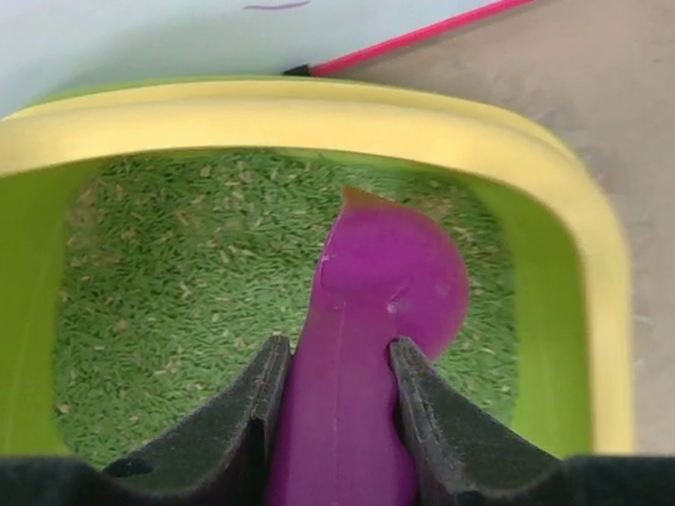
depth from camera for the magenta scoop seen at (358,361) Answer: The magenta scoop seen at (358,361) appears at a camera distance of 12.4 centimetres.
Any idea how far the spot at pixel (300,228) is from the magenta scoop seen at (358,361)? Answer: The spot at pixel (300,228) and the magenta scoop seen at (358,361) sit about 20.2 centimetres from each other.
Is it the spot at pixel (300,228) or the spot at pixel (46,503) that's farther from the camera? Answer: Of the spot at pixel (300,228) and the spot at pixel (46,503), the more distant from the viewpoint is the spot at pixel (300,228).
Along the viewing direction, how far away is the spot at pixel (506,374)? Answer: The distance between the lens and the spot at pixel (506,374) is 32.1 centimetres.
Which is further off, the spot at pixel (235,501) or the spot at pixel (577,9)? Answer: Between the spot at pixel (235,501) and the spot at pixel (577,9), the greater distance from the camera belongs to the spot at pixel (577,9).
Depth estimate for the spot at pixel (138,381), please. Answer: The estimated depth of the spot at pixel (138,381) from the camera is 31.9 centimetres.
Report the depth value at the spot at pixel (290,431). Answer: The camera depth at the spot at pixel (290,431) is 10.2 centimetres.
